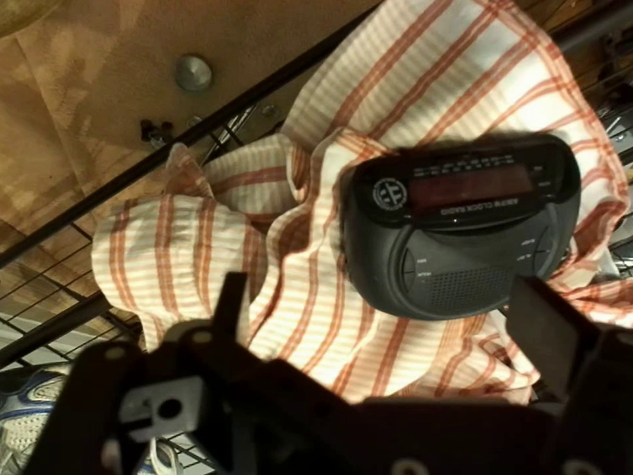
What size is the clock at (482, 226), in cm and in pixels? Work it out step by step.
True size ≈ 13.6 cm
Endpoints: (341, 247), (578, 213)
Apparent size = √((578 - 341)² + (247 - 213)²) = 239 px
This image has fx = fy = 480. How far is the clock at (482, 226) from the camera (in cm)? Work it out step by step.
Depth = focal length × true size / apparent size = 480 × 13.6 / 239 = 27.3 cm
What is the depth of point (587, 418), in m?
0.081
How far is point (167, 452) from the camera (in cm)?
48.0
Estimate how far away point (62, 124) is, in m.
0.562
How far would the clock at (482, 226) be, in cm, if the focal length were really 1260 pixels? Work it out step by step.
Depth = focal length × true size / apparent size = 1260 × 13.6 / 239 = 71.7 cm
